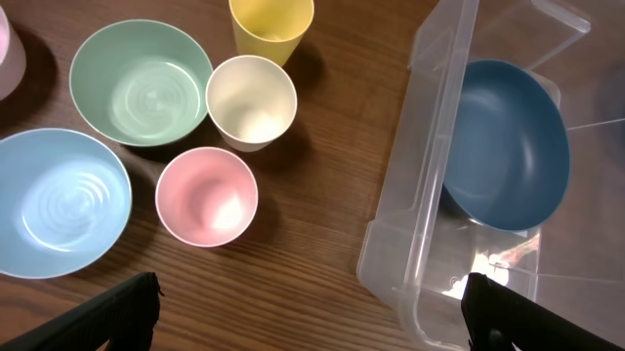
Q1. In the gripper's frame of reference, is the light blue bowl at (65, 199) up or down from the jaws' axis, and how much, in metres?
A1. down: 0.075

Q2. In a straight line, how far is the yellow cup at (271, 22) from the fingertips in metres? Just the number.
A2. 0.331

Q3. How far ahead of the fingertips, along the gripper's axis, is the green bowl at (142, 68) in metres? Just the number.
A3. 0.269

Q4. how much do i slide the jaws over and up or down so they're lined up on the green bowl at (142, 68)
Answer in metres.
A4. left: 0.176 and up: 0.029

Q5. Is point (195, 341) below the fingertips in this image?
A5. yes

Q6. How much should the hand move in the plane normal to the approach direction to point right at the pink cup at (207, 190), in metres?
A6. left: 0.106 and down: 0.080

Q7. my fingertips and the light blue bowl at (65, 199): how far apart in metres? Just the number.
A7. 0.301

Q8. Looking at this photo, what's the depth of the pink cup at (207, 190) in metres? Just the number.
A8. 0.317

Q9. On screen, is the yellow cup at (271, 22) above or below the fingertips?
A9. above

